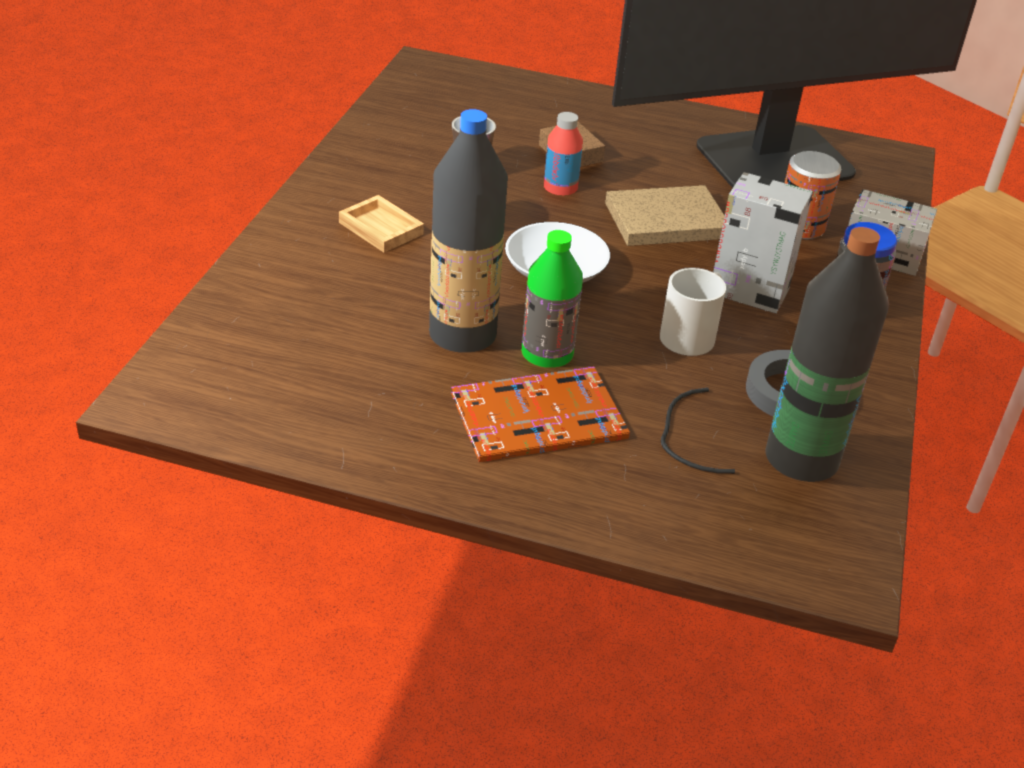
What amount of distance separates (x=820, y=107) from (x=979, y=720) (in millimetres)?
2346

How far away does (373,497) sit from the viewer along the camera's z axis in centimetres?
142.0

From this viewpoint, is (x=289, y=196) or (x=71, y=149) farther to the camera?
(x=71, y=149)

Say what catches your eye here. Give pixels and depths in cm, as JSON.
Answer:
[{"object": "monitor", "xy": [778, 62], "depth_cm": 194.4}, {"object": "box", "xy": [761, 240], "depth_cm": 168.4}]

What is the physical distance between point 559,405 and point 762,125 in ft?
2.418

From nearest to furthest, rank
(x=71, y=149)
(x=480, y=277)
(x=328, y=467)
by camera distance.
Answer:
1. (x=328, y=467)
2. (x=480, y=277)
3. (x=71, y=149)

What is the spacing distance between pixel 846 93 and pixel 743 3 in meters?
2.473

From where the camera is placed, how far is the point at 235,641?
230.6 cm

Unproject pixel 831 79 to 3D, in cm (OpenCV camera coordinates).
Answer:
(49.9, -47.5, 199.8)

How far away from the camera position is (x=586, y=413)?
1538mm

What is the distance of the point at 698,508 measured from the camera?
1.439 m

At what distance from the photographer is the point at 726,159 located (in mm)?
2040

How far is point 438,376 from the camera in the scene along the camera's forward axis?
62.58 inches

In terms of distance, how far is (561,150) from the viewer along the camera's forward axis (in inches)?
74.58

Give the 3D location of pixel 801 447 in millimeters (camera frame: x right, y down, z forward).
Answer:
(329, 72, 1456)

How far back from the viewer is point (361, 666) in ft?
7.484

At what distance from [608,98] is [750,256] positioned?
0.608 metres

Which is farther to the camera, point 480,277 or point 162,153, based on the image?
point 162,153
